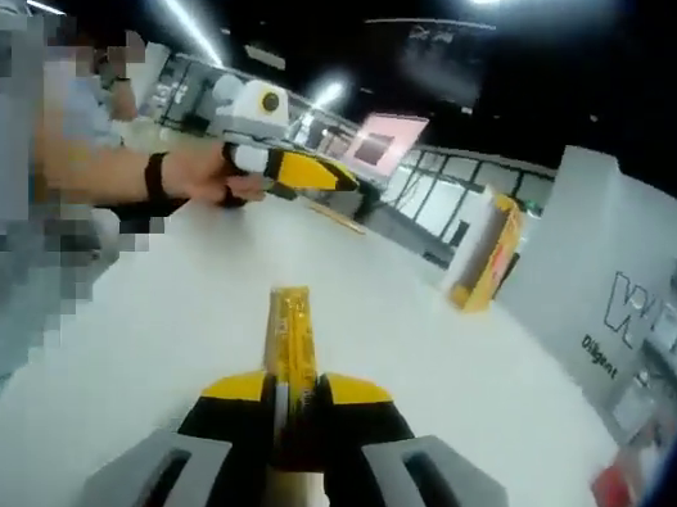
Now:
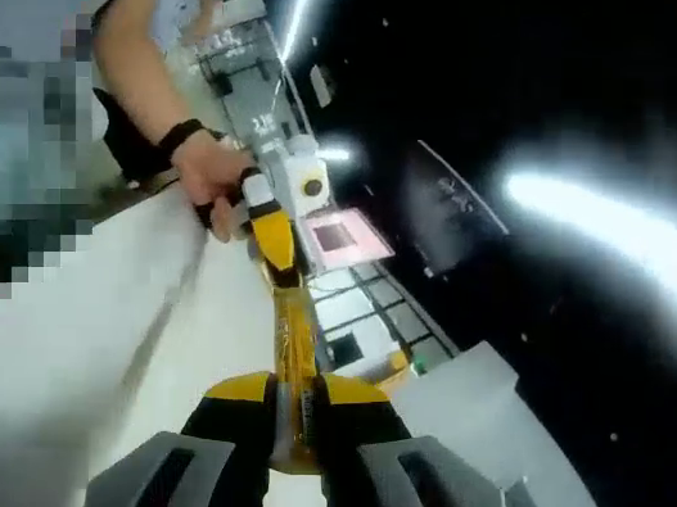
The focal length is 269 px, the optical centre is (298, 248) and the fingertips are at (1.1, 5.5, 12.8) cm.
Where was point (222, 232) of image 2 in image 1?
[257, 195]
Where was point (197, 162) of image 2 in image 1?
[183, 176]
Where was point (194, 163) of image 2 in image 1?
[182, 179]
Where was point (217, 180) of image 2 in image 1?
[210, 173]
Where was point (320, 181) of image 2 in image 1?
[273, 93]
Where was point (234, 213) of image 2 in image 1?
[254, 180]
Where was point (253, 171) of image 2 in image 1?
[231, 146]
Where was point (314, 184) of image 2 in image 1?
[268, 98]
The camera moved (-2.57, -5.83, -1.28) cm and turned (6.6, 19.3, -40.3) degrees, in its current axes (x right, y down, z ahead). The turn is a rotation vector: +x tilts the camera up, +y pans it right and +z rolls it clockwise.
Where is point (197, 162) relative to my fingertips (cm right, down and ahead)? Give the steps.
Match in image 1: (183, 176)
Lens distortion: small
Without the rotation = (183, 176) rotated by (-6.6, -19.3, 40.3) degrees = (152, 99)
Parallax in y = 99 - 162 = -63 px
Pixels from centre = 99 - 248 = -149 px
Depth = (focal length * move down - pixels from centre * move ahead) / parallax = (269 * (-5.83) - (-149) * (-1.28)) / (-63) = (-1568.27 - 190.72) / (-63) = -1758.99 / (-63) = 27.9 cm
Right of the camera ~ -11.5 cm
Down from the camera ~ -9.8 cm
From the fingertips = (right, down, depth) - fingertips = (-11.5, -9.8, 27.9) - (1.1, 5.5, 12.8) = (-12.6, -15.3, 15.1) cm
Between the fingers? no
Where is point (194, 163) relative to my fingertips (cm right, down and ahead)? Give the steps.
Match in image 1: (182, 179)
Lens distortion: small
Without the rotation = (182, 179) rotated by (-6.6, -19.3, 40.3) degrees = (148, 100)
Parallax in y = 100 - 163 = -63 px
Pixels from centre = 100 - 248 = -148 px
Depth = (focal length * move down - pixels from centre * move ahead) / parallax = (269 * (-5.83) - (-148) * (-1.28)) / (-63) = (-1568.27 - 189.44) / (-63) = -1757.71 / (-63) = 27.9 cm
Right of the camera ~ -11.8 cm
Down from the camera ~ -9.6 cm
From the fingertips = (right, down, depth) - fingertips = (-11.8, -9.6, 27.9) - (1.1, 5.5, 12.8) = (-12.9, -15.1, 15.1) cm
Between the fingers? no
